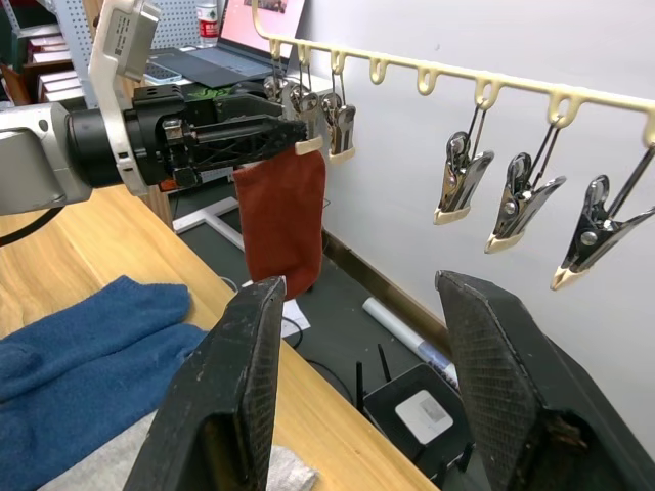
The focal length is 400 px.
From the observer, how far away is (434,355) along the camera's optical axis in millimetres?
1092

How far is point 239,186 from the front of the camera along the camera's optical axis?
1.132 ft

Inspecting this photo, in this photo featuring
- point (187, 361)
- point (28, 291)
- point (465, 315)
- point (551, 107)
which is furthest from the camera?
point (28, 291)

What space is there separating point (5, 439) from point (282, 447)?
0.196m

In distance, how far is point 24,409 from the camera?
0.300m

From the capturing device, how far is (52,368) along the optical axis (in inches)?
12.71

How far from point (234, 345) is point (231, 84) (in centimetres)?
111.4

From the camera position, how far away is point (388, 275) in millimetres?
1274

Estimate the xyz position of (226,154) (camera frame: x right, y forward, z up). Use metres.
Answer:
(-0.064, 0.253, 0.054)

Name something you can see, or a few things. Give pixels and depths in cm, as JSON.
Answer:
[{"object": "rust red sock", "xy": [278, 220], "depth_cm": 37.2}]

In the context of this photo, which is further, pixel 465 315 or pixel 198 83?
pixel 198 83

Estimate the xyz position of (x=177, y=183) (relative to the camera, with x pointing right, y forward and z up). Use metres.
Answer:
(-0.096, 0.254, 0.036)

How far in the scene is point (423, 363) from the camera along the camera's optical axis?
1078 millimetres

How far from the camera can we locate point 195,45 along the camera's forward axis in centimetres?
136.7

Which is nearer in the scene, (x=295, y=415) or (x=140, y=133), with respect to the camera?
(x=140, y=133)

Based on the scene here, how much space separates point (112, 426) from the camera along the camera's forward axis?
0.296 m

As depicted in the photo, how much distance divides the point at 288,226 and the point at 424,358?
86.0 centimetres

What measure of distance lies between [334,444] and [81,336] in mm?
248
